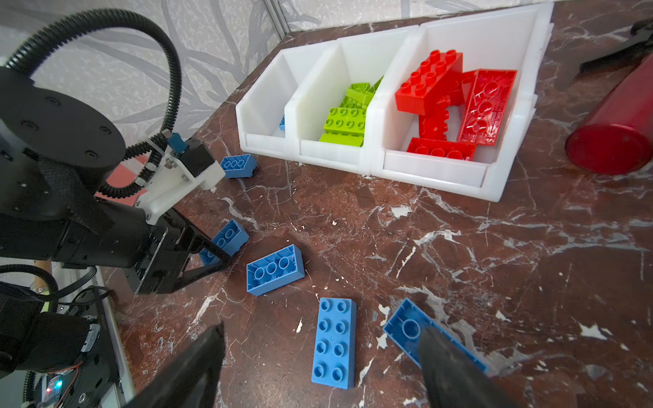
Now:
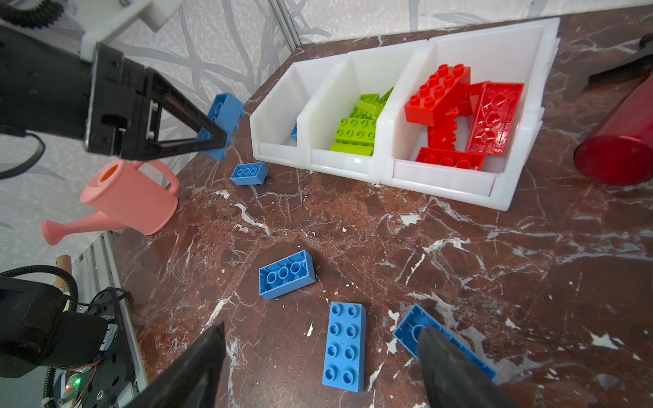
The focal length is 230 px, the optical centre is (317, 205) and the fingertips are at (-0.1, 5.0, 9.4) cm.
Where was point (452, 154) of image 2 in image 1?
[444, 144]
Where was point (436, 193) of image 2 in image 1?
[427, 184]
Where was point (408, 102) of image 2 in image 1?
[399, 90]
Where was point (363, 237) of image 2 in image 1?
[353, 230]
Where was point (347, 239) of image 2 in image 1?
[337, 233]
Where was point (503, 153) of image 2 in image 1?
[495, 143]
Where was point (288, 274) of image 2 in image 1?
[276, 270]
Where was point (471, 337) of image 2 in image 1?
[462, 331]
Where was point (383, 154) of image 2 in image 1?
[373, 145]
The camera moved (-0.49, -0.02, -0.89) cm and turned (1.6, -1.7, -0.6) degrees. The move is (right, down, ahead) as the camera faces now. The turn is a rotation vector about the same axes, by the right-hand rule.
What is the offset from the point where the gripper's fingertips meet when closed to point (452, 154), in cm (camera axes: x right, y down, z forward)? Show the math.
Match in image 1: (444, 144)
Lens distortion: small
Corrected for the turn = (444, 144) rotated by (-1.6, 1.7, 0.6) degrees = (453, 151)
Disparity in y = 151 - 154 = -3 px, too small to triangulate
Estimated depth ≈ 25.1 cm
Right of the camera ≈ 14.8 cm
Down from the camera ≈ -5.2 cm
From the fingertips = (right, down, depth) - fingertips = (14.8, -5.2, 25.1) - (-0.1, 5.0, 9.4) = (14.9, -10.2, 15.7) cm
Between the fingers? no
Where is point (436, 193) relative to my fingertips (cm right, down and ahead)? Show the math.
Match in image 1: (427, 184)
Lens distortion: small
Corrected for the turn = (427, 184) rotated by (-1.6, 1.7, 0.6) degrees = (435, 191)
Disparity in y = 191 - 193 = -2 px, too small to triangulate
Estimated depth ≈ 23.3 cm
Right of the camera = (x - centre x) · depth / focal length = (436 - 317) · 23.3 / 230 = 12.1 cm
Down from the camera = (y - centre y) · depth / focal length = (193 - 205) · 23.3 / 230 = -1.2 cm
From the fingertips = (right, down, depth) - fingertips = (12.1, -1.2, 23.3) - (-0.1, 5.0, 9.4) = (12.2, -6.2, 13.9) cm
Between the fingers? no
